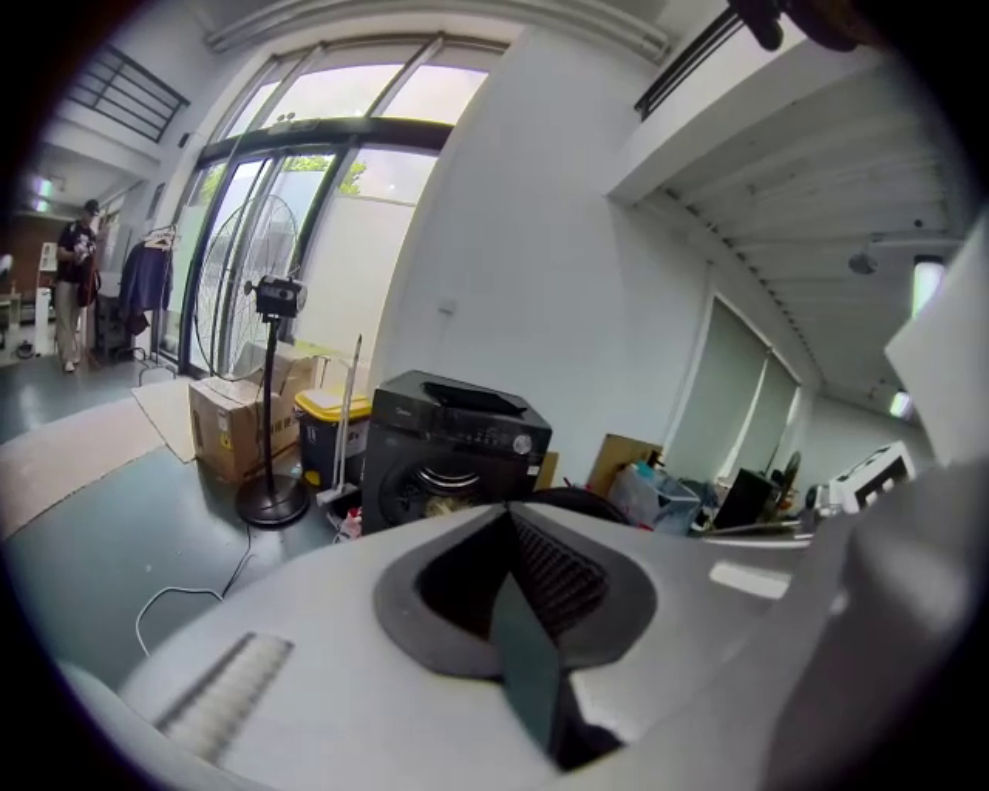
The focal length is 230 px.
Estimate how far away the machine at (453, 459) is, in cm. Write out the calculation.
Physical span ≈ 57.6 cm
Edges: (366, 448), (538, 471)
Span in pixels = √((538 - 366)² + (471 - 448)²) = 174 px
Distance from the camera = focal length × physical span / span in pixels = 230 × 57.6 / 174 = 76.1 cm
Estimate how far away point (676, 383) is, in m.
1.680
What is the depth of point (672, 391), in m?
1.690
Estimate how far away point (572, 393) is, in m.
1.534
